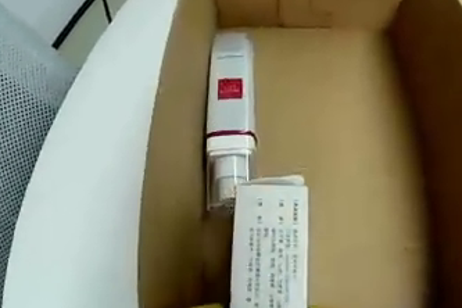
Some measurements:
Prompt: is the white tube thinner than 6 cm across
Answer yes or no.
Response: Yes

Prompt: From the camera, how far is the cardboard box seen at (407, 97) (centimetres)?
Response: 19.8

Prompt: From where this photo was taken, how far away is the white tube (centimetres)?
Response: 15.8

